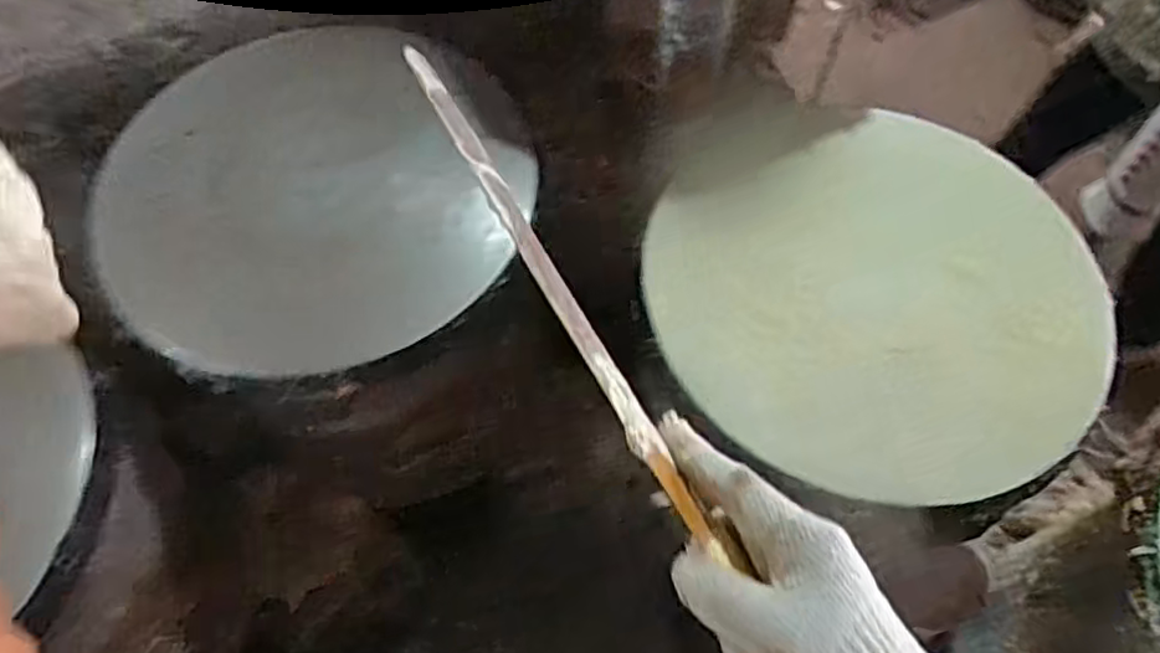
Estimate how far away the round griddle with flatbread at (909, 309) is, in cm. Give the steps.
Edges: (645, 306), (1113, 306)
True size ≈ 39.6 cm
Size in the image = 1113 - 645 = 468 px
Focal length ≈ 800 px
Depth = focal length × true size / size in the image = 800 × 39.6 / 468 = 67.7 cm
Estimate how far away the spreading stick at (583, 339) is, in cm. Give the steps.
Edges: (401, 50), (728, 565)
True size ≈ 31.2 cm
Size in the image = √((728 - 401)² + (565 - 50)²) = 610 px
Depth = focal length × true size / size in the image = 800 × 31.2 / 610 = 40.9 cm
